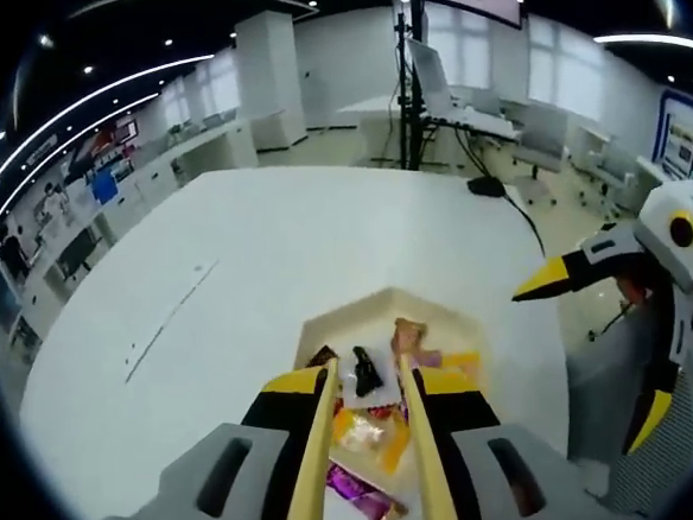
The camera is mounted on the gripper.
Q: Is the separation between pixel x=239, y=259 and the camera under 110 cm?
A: yes
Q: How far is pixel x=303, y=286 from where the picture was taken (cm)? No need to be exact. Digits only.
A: 36
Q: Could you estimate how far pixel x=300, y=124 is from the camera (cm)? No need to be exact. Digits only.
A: 388
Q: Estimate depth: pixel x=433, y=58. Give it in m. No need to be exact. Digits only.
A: 0.60
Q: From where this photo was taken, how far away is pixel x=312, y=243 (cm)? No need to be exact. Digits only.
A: 44
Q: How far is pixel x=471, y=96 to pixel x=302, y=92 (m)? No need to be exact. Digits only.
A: 3.03
